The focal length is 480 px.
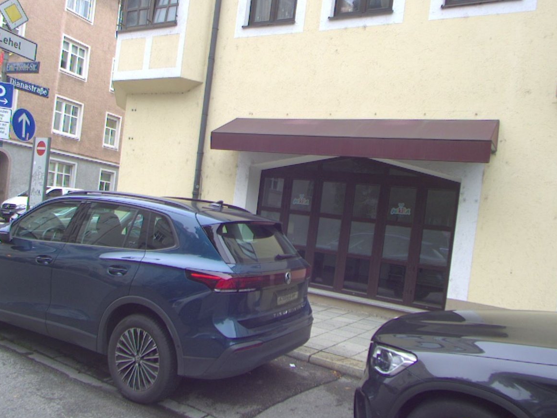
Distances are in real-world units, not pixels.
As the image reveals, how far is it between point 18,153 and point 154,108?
18182 mm

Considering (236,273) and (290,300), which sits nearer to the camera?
(236,273)

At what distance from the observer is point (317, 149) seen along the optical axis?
8057mm

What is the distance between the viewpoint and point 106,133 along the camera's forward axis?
30.3 metres

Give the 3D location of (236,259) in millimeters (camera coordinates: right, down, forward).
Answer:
(-330, 383, 3726)

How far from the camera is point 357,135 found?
7.80 meters

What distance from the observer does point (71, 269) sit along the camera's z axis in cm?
414

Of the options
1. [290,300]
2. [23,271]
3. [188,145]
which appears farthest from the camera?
[188,145]

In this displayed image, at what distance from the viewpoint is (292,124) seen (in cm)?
888

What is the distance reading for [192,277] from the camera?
3.65 meters

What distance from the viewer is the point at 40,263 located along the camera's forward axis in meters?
4.40

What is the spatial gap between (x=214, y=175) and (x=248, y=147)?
5.11ft

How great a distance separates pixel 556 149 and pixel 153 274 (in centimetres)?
625

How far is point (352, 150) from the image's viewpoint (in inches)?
306

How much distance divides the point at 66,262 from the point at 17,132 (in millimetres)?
5512

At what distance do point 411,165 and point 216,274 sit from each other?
537 centimetres

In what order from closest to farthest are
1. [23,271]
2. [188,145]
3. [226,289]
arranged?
[226,289] → [23,271] → [188,145]

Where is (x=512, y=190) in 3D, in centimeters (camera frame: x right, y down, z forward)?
(354, -26, 738)

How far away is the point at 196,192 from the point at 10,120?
3.61 m

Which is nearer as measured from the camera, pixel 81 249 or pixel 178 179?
pixel 81 249

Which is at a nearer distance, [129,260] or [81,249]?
[129,260]

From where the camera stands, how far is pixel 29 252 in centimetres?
451

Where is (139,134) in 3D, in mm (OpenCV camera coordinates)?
(-3235, -1665, 11017)
